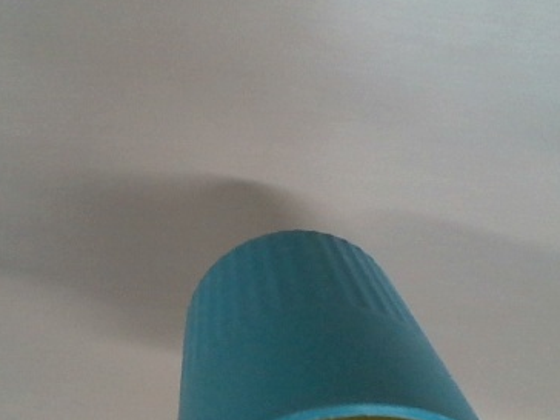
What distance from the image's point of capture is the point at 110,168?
0.262 m

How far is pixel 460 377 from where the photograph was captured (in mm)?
298

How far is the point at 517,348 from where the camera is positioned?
29.3cm

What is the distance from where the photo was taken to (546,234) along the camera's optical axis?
0.274 m

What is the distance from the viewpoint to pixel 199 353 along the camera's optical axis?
158 millimetres

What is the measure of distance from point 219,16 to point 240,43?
1.4cm

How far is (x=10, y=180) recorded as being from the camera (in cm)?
26.4

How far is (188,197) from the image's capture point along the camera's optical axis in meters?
0.267

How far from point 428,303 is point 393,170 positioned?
0.068 metres

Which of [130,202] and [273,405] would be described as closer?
[273,405]

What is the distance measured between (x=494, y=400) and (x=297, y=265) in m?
0.183

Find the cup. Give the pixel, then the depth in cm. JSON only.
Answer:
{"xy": [317, 354], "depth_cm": 13.2}

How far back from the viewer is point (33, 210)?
268mm

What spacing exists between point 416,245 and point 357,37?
0.309ft

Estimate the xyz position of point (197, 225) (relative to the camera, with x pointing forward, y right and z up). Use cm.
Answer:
(27.2, -3.8, -0.7)

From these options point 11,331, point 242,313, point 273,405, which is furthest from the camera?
point 11,331

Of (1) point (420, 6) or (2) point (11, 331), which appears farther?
(2) point (11, 331)

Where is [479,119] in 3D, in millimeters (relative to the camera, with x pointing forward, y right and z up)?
(258, 81, 37)
